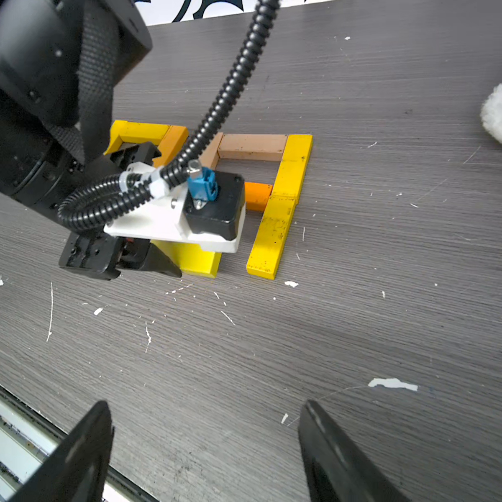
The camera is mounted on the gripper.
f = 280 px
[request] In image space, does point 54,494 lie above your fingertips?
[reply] no
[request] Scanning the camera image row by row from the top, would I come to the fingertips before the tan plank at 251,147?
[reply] no
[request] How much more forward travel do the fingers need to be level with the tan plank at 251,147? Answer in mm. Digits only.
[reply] 311
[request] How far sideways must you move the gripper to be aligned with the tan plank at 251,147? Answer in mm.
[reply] right 46
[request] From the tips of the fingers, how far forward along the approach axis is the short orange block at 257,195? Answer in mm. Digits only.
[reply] 253
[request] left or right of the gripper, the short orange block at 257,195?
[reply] right
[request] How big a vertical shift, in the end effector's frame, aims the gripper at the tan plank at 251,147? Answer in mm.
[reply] up 42
